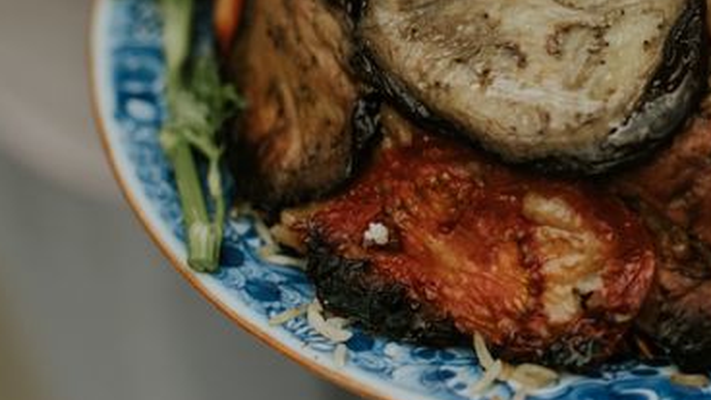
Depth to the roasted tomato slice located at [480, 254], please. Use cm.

53.2

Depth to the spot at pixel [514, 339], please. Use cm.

52.9

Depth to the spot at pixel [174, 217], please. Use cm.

54.8

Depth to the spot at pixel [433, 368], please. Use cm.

52.3

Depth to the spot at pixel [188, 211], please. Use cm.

54.6

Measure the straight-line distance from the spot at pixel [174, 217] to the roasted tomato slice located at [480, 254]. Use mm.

73

